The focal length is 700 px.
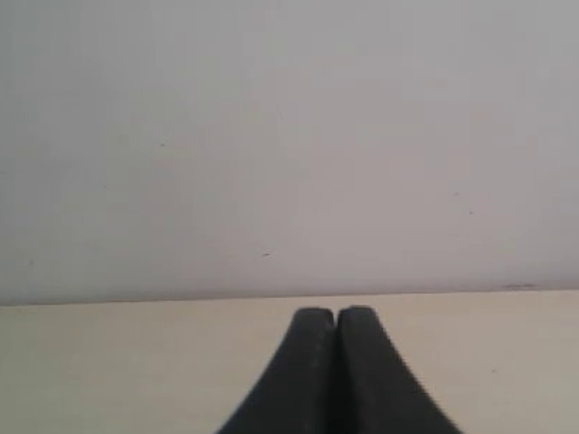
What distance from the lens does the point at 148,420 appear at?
0.521m

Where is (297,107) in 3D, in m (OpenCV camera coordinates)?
(0.007, -0.105, 0.659)

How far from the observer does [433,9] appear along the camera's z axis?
1.997ft

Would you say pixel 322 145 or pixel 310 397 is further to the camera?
pixel 322 145

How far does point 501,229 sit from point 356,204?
143 millimetres

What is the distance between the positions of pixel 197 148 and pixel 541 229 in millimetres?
343

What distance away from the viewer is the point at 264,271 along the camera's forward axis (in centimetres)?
71.8

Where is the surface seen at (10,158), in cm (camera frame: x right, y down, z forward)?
(-27.5, -5.9, 71.3)

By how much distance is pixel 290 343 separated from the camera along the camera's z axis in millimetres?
101

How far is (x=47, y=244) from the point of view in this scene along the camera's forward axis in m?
0.736

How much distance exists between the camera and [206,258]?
72.2 cm

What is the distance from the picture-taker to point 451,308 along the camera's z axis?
64.1 centimetres

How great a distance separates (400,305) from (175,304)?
0.728 feet

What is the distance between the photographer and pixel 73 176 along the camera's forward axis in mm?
710

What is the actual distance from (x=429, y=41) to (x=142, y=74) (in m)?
0.272

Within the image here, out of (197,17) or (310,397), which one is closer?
(310,397)

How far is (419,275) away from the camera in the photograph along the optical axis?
2.298 feet

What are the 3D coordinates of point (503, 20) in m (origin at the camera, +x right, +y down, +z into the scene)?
(0.191, -0.175, 0.606)

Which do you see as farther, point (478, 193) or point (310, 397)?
point (478, 193)

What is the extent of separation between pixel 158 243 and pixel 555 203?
393 millimetres

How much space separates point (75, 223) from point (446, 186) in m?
0.372
